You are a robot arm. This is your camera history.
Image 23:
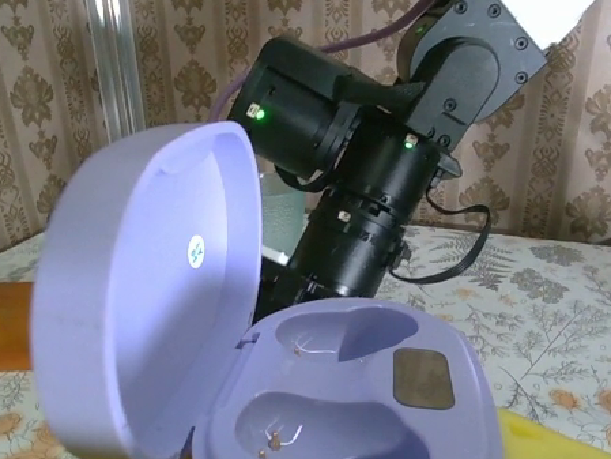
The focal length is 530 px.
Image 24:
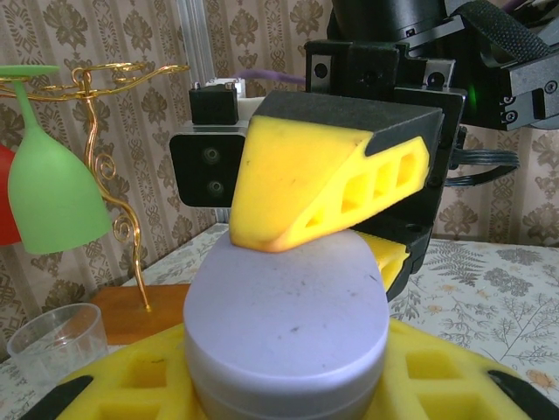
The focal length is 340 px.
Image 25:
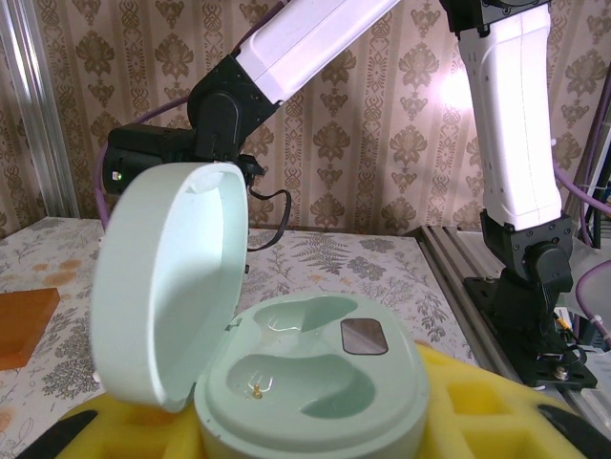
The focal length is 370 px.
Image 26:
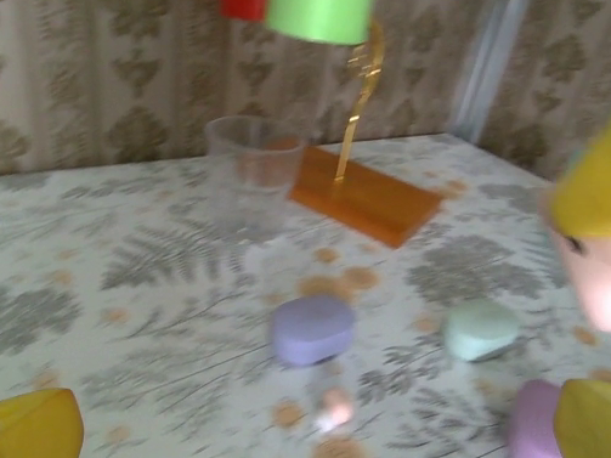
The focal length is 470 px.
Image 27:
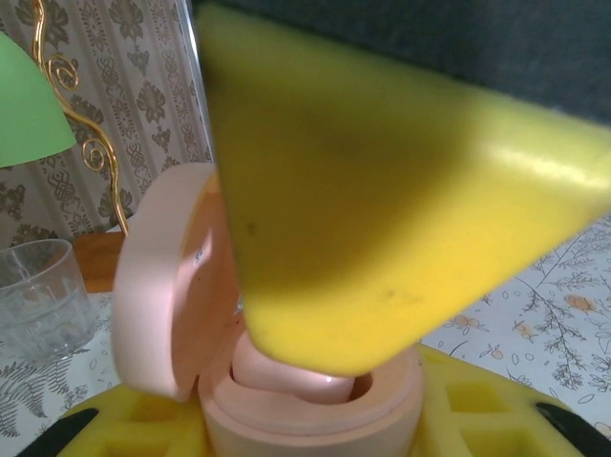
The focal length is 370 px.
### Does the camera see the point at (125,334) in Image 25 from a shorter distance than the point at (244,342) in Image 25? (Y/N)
Y

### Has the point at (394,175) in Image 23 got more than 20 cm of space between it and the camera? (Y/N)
Y

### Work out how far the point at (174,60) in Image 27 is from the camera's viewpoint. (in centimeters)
70.2

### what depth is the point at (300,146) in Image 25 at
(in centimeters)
69.2

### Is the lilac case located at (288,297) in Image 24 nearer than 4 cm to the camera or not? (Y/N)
N

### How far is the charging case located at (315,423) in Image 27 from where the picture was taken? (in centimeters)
4.9

